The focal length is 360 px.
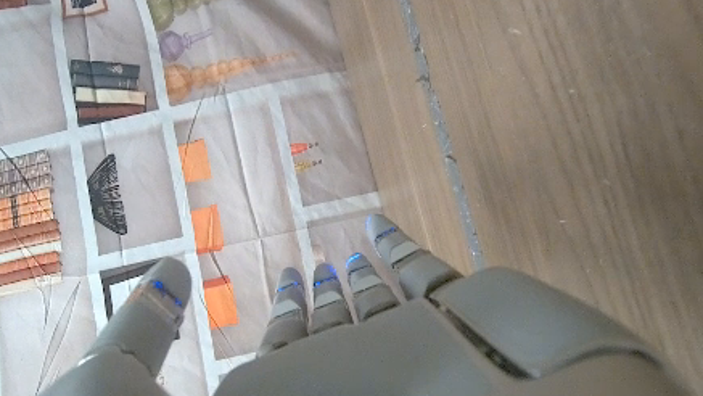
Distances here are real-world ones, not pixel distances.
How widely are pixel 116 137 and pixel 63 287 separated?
207mm

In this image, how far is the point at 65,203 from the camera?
0.475 metres

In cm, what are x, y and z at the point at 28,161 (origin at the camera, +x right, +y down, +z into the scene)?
(-46.8, -4.9, 48.4)

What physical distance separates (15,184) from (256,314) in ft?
1.277

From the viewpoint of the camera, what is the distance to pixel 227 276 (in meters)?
0.473

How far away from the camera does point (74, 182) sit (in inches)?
19.00

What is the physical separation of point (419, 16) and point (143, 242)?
16.74 inches

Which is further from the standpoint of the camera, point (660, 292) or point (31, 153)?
point (31, 153)

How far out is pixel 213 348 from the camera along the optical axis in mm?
461

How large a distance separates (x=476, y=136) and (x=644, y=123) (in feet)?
0.346

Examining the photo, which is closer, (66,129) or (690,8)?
(690,8)

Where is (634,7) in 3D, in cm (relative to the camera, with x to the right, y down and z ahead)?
(8.5, -5.2, 12.6)

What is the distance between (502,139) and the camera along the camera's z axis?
0.677 feet

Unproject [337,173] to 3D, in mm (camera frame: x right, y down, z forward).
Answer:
(-23, -30, 521)

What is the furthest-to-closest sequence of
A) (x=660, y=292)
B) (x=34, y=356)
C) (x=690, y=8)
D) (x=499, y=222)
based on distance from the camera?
(x=34, y=356), (x=499, y=222), (x=660, y=292), (x=690, y=8)

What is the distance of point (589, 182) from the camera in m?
0.154

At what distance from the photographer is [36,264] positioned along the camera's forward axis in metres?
0.452

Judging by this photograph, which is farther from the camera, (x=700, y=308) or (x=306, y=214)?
(x=306, y=214)

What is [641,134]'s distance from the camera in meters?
0.131

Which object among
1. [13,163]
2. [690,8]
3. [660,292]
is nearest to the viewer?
[690,8]

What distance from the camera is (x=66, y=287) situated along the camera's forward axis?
0.448 metres

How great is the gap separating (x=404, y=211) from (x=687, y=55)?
1.025ft

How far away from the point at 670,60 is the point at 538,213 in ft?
0.272
